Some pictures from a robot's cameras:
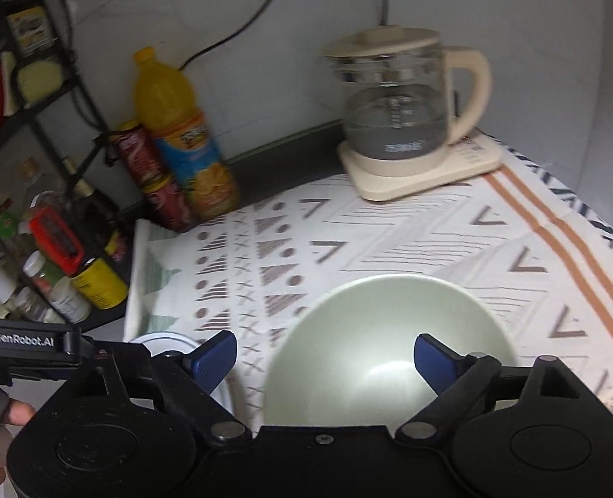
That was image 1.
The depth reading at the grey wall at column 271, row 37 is 41.0 cm.
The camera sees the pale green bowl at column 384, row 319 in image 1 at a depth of 21.8 cm.
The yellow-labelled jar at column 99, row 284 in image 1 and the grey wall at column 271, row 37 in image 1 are 42.7 cm apart.
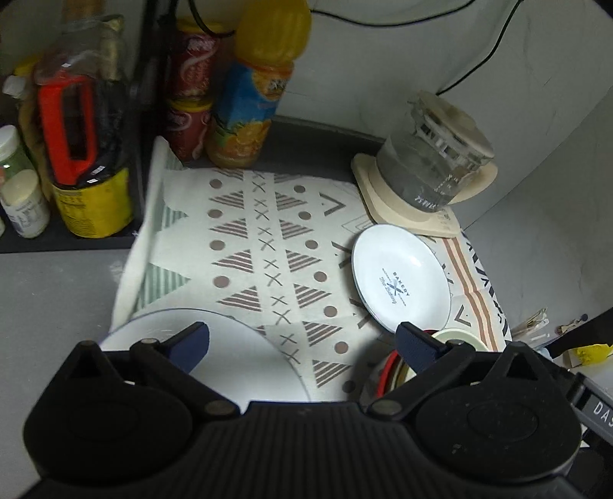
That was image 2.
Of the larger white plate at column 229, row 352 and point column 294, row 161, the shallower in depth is the larger white plate at column 229, row 352.
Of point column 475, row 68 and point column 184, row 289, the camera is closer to point column 184, row 289.
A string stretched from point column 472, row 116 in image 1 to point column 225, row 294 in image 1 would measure 40.9 cm.
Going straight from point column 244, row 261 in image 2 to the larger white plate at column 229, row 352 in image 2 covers 11.5 cm.
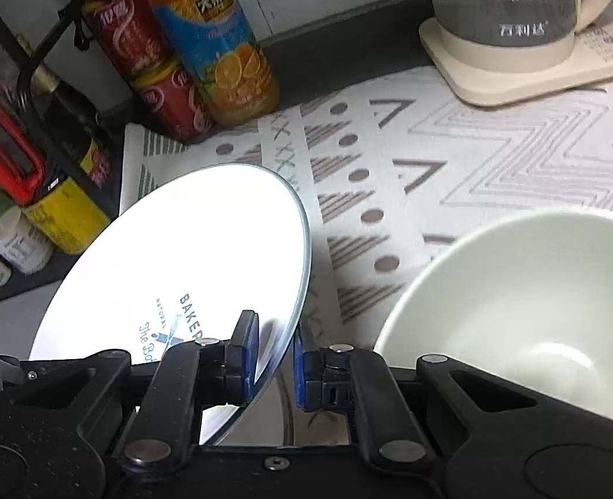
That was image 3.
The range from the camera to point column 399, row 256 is 30.4 cm.
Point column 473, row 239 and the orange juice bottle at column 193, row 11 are 31.7 cm apart.
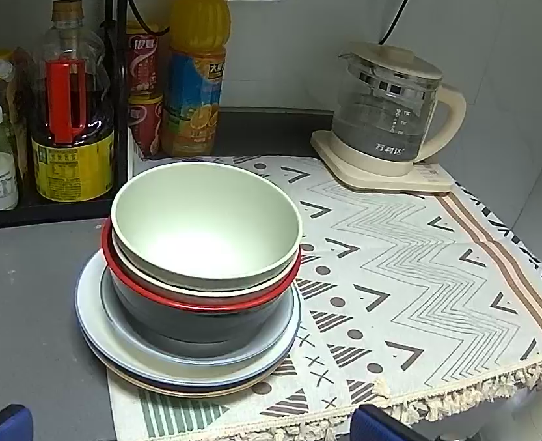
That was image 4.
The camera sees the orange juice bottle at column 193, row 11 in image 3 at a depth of 33.9 cm.
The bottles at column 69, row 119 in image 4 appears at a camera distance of 48.8 cm.
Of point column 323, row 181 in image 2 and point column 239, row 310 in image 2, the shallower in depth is point column 239, row 310 in image 2.
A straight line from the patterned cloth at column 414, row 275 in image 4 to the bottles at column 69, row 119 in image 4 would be 44.7 cm long.
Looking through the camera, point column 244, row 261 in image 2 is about 32.4 cm away.
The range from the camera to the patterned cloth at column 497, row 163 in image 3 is 32.1 cm.
